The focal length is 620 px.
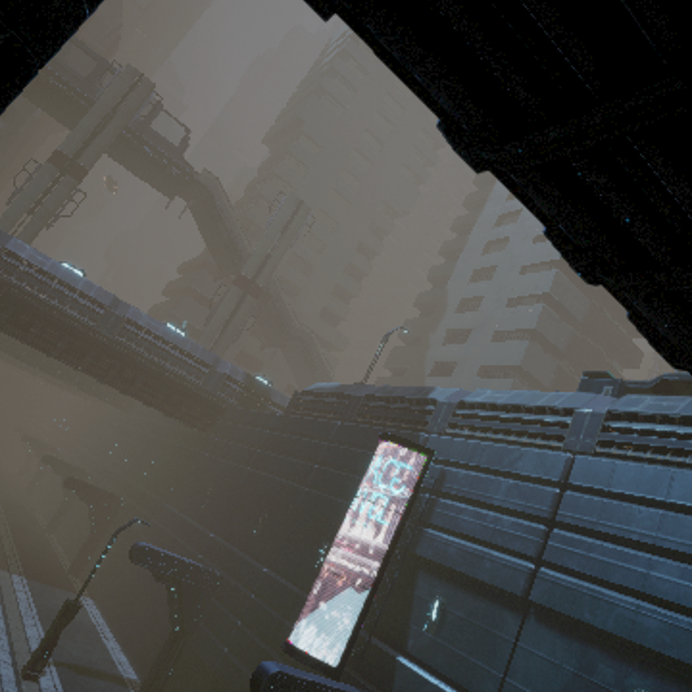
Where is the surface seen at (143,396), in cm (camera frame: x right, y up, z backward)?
(-1039, -264, -3502)

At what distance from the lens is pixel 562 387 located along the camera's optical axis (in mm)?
42173

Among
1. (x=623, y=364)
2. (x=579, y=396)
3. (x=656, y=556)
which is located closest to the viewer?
(x=656, y=556)

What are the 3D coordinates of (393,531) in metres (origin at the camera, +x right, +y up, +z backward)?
(1.57, -5.59, -18.83)

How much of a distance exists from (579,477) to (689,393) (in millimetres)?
5864

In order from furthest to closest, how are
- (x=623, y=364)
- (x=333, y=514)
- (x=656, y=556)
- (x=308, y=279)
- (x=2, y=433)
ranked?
(x=2, y=433) → (x=308, y=279) → (x=623, y=364) → (x=333, y=514) → (x=656, y=556)

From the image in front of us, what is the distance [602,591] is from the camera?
12.3 meters

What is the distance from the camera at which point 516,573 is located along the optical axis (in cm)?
1431

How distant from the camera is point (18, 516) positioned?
5257cm

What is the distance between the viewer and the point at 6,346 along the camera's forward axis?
4977 cm

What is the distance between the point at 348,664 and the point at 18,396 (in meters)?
78.6

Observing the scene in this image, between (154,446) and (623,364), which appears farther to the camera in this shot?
(623,364)

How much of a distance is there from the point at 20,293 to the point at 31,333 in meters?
2.11

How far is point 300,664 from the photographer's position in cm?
1906

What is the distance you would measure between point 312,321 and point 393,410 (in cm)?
4290

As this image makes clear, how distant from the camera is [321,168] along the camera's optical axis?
225 feet

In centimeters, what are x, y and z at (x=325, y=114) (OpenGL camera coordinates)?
(-177, 2593, -6894)

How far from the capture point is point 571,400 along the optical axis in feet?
54.3

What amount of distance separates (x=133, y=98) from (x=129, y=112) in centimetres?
103

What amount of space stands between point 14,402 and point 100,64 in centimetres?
5288

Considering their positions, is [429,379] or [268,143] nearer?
[429,379]

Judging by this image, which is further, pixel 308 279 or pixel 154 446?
pixel 308 279

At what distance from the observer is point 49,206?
42.3 meters
